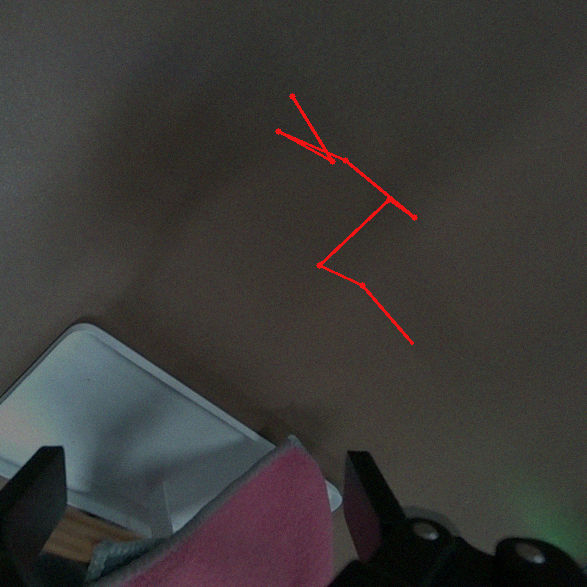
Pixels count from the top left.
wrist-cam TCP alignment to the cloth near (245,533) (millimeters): right: 14; down: 53
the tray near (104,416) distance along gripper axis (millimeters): 105
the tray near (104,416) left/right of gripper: left
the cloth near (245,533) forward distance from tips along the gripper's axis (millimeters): 52
